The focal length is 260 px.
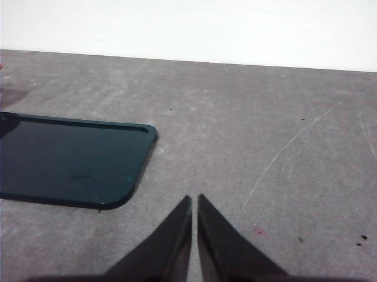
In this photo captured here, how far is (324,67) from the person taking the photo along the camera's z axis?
2.214ft

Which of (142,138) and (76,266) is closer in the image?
(76,266)

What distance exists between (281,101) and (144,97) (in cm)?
26.0

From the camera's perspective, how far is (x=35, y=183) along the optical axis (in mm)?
294

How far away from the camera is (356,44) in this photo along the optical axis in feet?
2.097

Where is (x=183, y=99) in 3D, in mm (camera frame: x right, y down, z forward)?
(-18, -77, 500)

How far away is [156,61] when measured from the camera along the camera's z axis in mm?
693

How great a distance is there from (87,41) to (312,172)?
639 mm

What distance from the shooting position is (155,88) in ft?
1.762

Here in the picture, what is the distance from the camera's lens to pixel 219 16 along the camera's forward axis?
2.090ft

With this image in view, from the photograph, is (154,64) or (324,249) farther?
(154,64)

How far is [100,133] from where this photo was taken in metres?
0.383

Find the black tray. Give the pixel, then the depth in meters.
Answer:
[65, 161], 0.328 meters

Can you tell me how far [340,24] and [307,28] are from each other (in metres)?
0.074

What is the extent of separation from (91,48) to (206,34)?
0.310 m

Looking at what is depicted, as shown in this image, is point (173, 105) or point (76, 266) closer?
point (76, 266)

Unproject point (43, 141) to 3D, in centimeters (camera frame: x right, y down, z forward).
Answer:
(-20.4, 0.1, 36.5)

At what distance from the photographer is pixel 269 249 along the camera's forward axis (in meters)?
0.238
